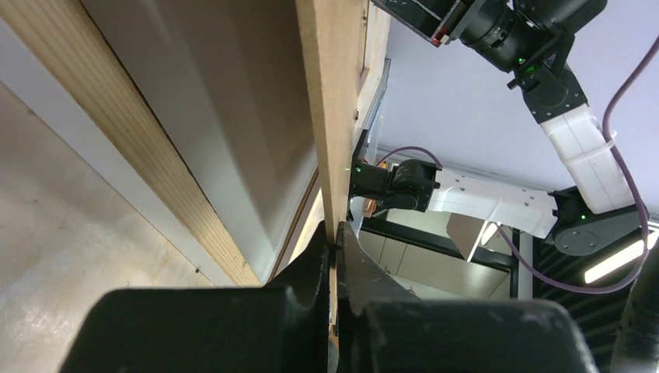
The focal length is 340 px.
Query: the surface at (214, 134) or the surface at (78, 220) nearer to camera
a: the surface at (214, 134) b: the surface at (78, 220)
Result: b: the surface at (78, 220)
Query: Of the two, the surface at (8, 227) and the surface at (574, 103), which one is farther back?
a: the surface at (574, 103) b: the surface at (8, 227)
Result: a: the surface at (574, 103)
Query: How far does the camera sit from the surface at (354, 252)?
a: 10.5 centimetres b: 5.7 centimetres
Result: a: 10.5 centimetres
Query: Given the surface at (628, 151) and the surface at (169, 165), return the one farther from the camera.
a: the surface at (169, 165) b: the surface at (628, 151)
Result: b: the surface at (628, 151)
